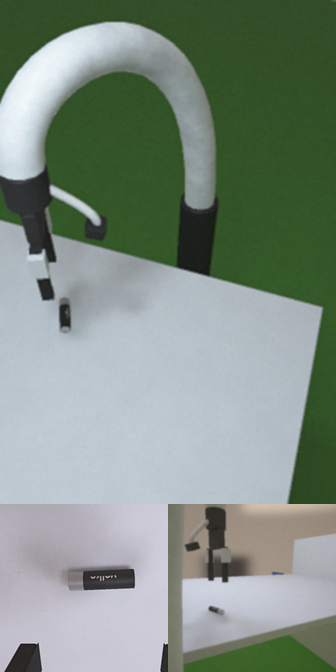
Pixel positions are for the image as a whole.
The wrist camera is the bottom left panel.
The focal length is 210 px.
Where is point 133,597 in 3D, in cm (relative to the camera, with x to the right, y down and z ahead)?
(5.7, 1.1, 23.7)

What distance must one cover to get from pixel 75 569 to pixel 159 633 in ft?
0.420

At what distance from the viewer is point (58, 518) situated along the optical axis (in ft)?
0.714

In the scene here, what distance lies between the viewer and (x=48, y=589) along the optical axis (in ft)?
0.809

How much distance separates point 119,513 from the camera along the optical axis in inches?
8.20

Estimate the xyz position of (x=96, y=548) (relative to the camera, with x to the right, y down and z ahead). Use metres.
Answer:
(0.014, -0.043, 0.223)

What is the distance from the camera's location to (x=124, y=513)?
20.8cm

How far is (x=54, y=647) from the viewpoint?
0.273 metres

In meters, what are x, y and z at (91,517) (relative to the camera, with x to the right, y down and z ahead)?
(0.008, -0.073, 0.213)

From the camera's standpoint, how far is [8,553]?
237mm

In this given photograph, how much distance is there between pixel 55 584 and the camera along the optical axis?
0.243 meters

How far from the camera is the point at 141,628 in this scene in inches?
9.83

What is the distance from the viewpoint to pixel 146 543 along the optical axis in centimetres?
21.5
